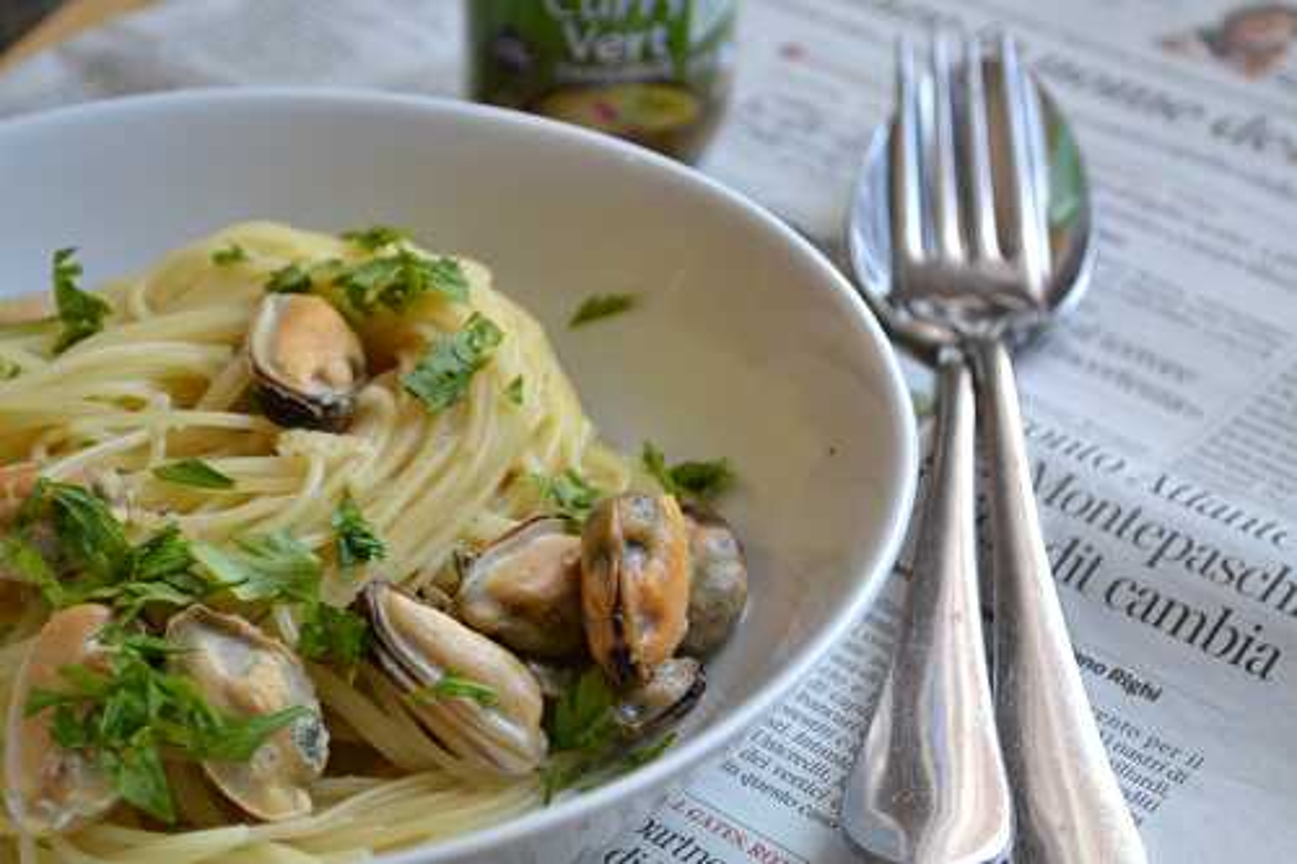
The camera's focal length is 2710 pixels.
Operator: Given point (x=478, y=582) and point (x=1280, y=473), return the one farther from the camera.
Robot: point (x=1280, y=473)
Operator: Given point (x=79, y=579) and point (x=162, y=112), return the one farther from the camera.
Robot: point (x=162, y=112)
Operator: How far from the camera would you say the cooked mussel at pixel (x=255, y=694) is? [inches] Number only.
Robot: 16.8
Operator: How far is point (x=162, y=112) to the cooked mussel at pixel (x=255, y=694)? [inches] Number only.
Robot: 6.7
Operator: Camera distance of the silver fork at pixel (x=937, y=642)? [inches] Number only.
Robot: 19.1
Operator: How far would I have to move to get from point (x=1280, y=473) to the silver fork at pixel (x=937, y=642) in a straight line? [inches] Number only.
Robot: 4.5
